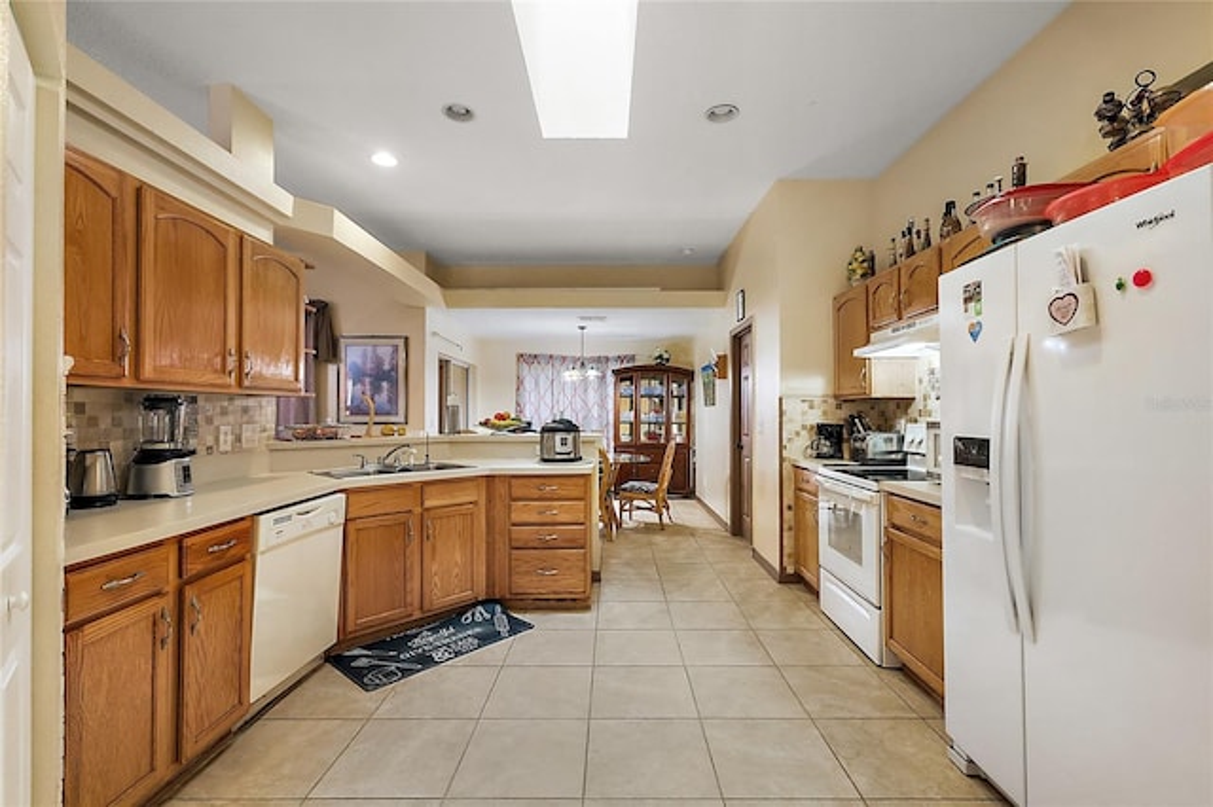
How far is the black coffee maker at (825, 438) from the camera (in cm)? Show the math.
Endpoints: (827, 422), (827, 459)
Real span ≈ 25.3 cm
Apparent span = 459 - 422 = 37 px
Focal length ≈ 530 px
Distance = focal length * real span / apparent span = 530 * 25.3 / 37 = 362.4 cm
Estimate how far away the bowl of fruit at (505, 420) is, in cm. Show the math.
Endpoints: (479, 421), (531, 425)
Real span ≈ 40.3 cm
Apparent span = sqrt((531 - 479)^2 + (425 - 421)^2) = 52 px
Distance = focal length * real span / apparent span = 530 * 40.3 / 52 = 410.8 cm
